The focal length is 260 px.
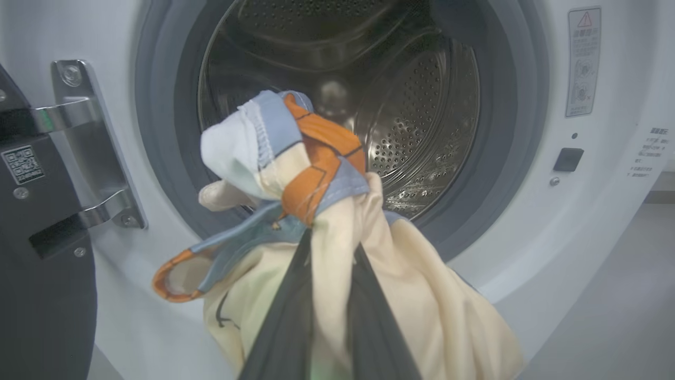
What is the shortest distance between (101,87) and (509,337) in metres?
0.27

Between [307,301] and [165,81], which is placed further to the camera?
[165,81]

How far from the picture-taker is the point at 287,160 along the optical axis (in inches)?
3.48

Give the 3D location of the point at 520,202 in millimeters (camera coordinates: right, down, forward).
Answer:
(174, 18, 242)

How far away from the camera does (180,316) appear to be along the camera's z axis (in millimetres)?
260

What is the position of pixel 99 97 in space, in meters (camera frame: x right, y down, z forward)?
(-0.157, -0.057, 0.168)

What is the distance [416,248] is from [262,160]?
7.3 cm

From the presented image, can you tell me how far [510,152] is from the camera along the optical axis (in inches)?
8.41

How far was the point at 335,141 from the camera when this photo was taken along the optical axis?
9.6 cm

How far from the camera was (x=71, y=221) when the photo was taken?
0.17 meters

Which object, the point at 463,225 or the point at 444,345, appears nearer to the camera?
the point at 444,345

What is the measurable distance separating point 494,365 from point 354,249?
0.08 metres

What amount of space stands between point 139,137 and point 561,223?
1.216 ft

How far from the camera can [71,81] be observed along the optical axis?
0.524ft

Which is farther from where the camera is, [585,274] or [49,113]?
[585,274]

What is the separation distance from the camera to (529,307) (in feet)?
0.96

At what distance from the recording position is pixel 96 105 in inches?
6.66
